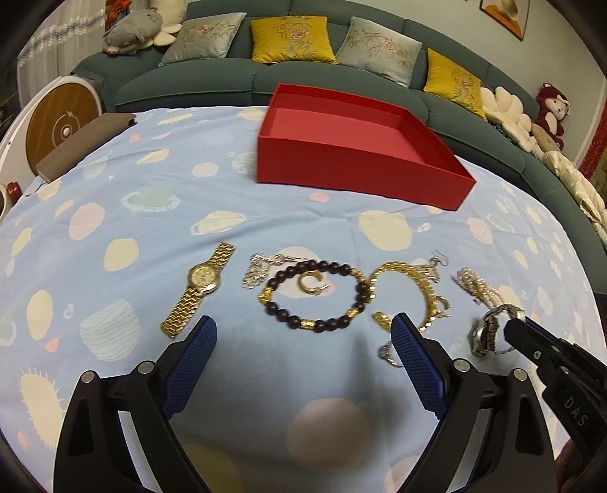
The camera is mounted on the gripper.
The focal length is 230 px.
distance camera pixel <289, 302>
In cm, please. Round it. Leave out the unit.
15

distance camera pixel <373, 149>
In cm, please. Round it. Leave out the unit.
30

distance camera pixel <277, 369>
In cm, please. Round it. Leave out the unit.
12

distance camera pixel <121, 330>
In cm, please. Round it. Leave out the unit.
11

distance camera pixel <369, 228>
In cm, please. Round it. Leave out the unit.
20

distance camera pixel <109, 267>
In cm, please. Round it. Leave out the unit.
14

